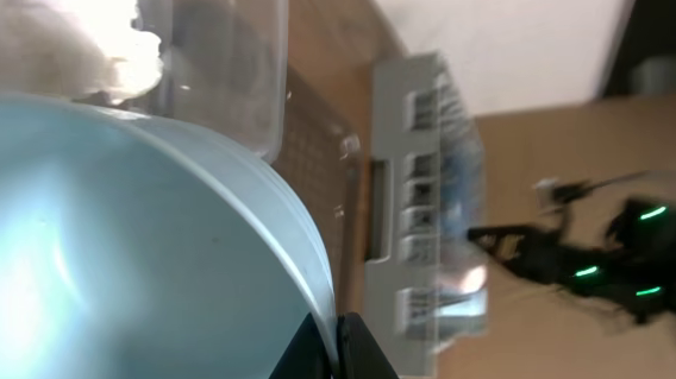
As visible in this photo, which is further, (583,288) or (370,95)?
(370,95)

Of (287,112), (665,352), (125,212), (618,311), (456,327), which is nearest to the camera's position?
(125,212)

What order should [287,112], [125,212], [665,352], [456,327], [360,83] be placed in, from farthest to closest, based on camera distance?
[665,352], [456,327], [360,83], [287,112], [125,212]

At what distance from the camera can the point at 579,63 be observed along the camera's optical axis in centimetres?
84.0

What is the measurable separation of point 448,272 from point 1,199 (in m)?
0.714

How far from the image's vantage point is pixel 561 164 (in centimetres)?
99.3

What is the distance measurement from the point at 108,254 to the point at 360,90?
480 mm

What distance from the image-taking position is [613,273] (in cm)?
43.1

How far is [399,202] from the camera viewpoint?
1.798 feet

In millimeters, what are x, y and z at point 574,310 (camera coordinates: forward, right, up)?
(921, 560, -288)

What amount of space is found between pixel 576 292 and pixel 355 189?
11.30 inches

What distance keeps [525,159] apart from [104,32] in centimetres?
104.0

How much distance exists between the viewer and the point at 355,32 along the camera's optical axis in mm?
562

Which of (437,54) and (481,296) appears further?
(481,296)

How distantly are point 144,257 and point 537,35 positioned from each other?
2.666 ft

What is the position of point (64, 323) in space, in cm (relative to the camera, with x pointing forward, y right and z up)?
(12.6, -9.2, -4.5)

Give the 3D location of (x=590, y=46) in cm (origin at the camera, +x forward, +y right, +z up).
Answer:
(77.6, 50.1, 28.4)

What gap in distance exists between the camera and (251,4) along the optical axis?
0.215 m

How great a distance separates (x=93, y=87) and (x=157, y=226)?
9.8 cm

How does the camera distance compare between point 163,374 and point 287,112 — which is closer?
point 163,374

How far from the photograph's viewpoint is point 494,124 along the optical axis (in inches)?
42.51

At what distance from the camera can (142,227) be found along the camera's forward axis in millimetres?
131

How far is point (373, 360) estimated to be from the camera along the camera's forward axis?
0.219 feet
